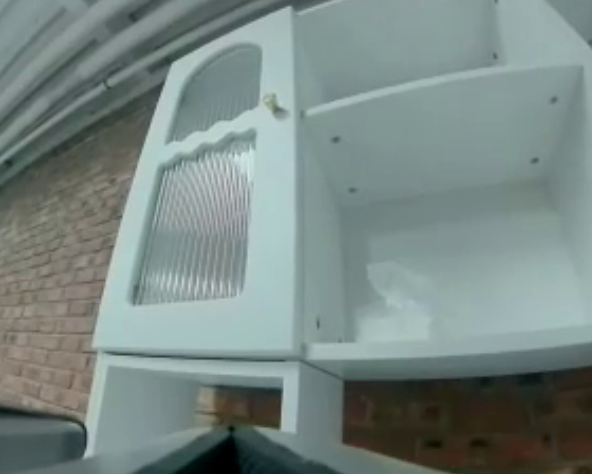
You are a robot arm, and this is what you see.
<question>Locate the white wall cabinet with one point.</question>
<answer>(512, 159)</answer>
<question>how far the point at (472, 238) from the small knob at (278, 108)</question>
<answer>37.1cm</answer>
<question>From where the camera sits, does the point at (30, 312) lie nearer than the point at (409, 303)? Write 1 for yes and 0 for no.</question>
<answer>0</answer>
